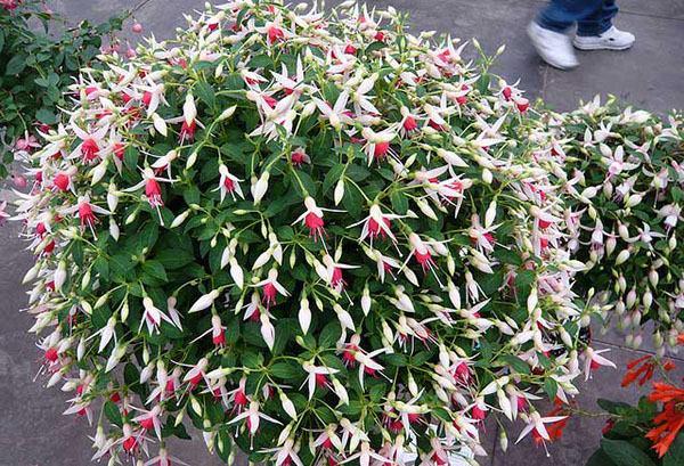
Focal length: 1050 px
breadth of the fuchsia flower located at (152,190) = 5 centimetres.
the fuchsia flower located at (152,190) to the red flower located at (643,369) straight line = 75 centimetres.
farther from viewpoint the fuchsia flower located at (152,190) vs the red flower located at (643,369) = The red flower.
